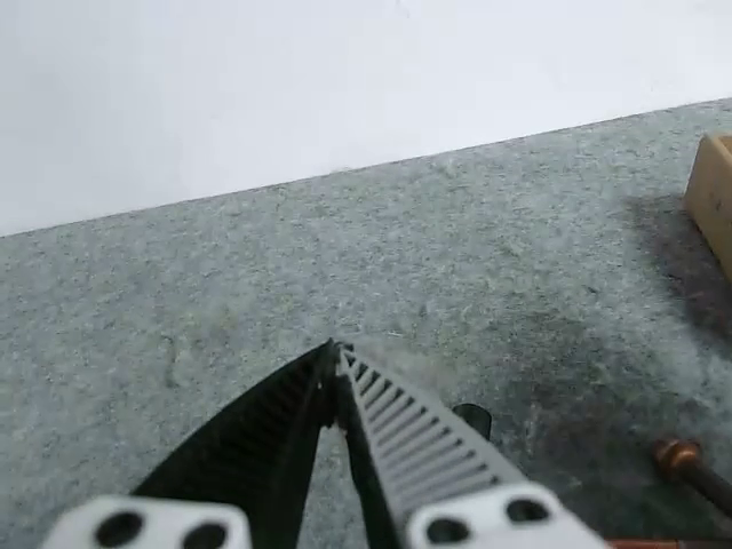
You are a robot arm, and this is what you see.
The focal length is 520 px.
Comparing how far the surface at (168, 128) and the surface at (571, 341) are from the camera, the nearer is the surface at (571, 341).
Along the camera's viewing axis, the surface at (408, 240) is 14 inches out.
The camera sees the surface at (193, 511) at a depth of 3 inches.
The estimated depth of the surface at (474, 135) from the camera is 18 inches.
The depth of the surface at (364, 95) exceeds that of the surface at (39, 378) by 5 inches.
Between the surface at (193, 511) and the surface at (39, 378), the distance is 11 inches.
